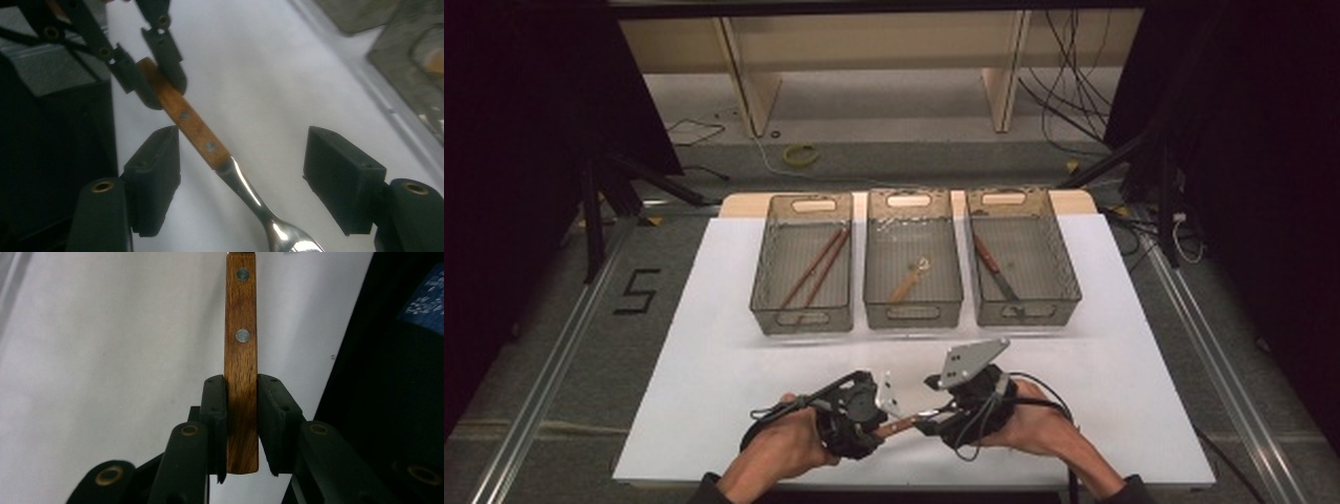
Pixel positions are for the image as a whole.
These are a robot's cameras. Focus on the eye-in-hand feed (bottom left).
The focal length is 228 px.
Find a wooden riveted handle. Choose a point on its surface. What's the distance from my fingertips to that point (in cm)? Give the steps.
Where the fingertips would meet: at (241, 393), depth ~ 11.4 cm
Wooden riveted handle: at (241, 357), depth ~ 8.5 cm
Ahead = object depth - fingertip depth = 8.5 - 11.4 = -2.9 cm
Right of the fingertips ~ -0.2 cm
Down from the fingertips ~ -1.5 cm
Total distance = sqrt(ahead**2 + right**2 + down**2) = sqrt((-2.9)**2 + (-0.2)**2 + (-1.5)**2) = 3.3 cm
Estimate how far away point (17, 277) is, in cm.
15.7
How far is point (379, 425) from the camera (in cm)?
15.7
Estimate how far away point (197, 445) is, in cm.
5.9
